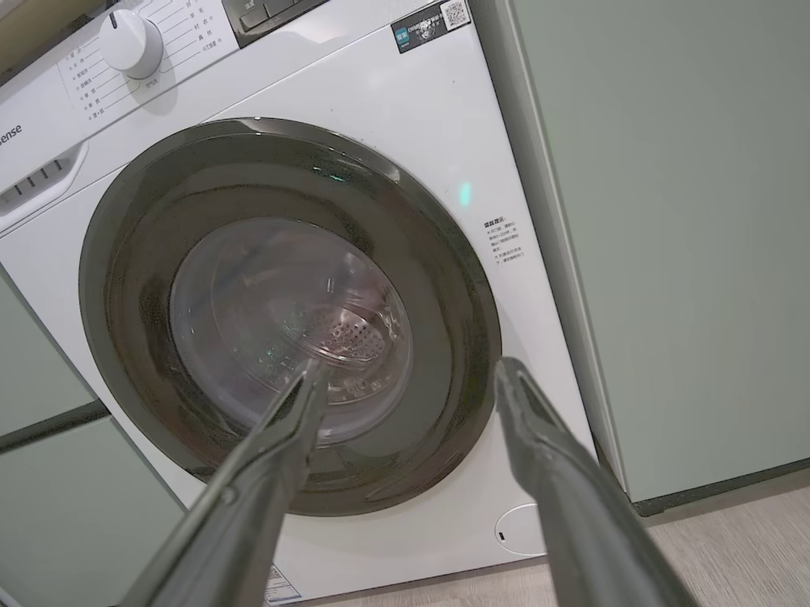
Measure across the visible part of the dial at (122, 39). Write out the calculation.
Physical size ≈ 6.4 cm
Endpoints: (100, 27), (160, 61)
Apparent size = sqrt((160 - 100)^2 + (61 - 27)^2) = 69 px
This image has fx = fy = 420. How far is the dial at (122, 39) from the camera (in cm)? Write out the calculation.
Distance from the camera = focal length * physical size / apparent size = 420 * 6.4 / 69 = 39.0 cm
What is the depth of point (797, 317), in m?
0.458
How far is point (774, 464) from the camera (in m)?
0.533
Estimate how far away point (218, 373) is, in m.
0.546
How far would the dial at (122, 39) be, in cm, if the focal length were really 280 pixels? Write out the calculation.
Distance from the camera = focal length * physical size / apparent size = 280 * 6.4 / 69 = 26.0 cm
